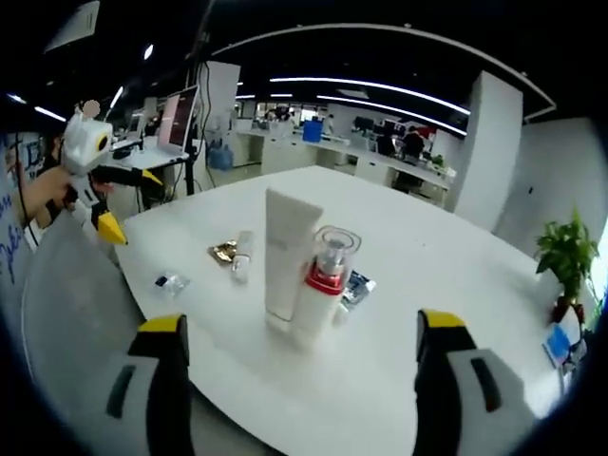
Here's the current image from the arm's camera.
point (x=303, y=392) depth ... 17.0 centimeters.
estimated 3D distance, point (x=303, y=392) to point (x=135, y=225) ... 53.3 centimeters.
point-to-point distance point (x=473, y=226)–point (x=367, y=390) ... 105.0 centimeters.
depth at point (x=367, y=390) ... 17.2 centimeters.
farther target (point (x=427, y=338), point (x=473, y=226)) ... Point (x=473, y=226).
distance from camera to point (x=135, y=225) ... 39.3 centimeters.
